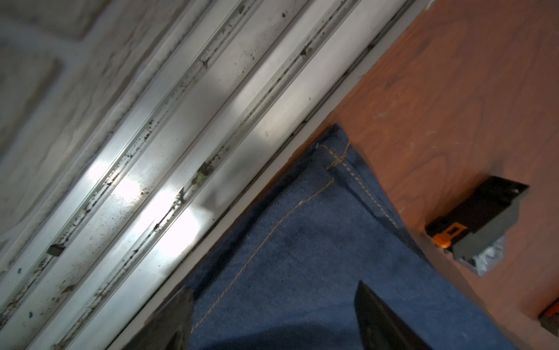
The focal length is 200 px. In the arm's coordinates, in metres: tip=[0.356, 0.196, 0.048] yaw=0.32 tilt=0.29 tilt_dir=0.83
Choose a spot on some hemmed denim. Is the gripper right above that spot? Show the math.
Hemmed denim: pixel (302, 242)
Spot straight below the gripper: (259, 252)
Offset right in the picture ≈ 0.028 m
Offset up in the picture ≈ 0.004 m
Picture right, in the arm's axes = (cos(yaw), sin(yaw)) = (cos(0.32), sin(0.32)) = (0.949, 0.315)
Picture up, in the arm's axes = (-sin(yaw), cos(yaw)) = (-0.315, 0.949)
Move = offset right * picture right + offset up * picture up = 0.028 * (0.949, 0.315) + 0.004 * (-0.315, 0.949) = (0.025, 0.013) m
Target = tip + move = (0.356, 0.196) + (0.025, 0.013) = (0.381, 0.209) m
Distance to move = sqrt(0.025^2 + 0.013^2) = 0.028 m
Lined up (within 0.02 m)? 0.028 >= 0.02, so no
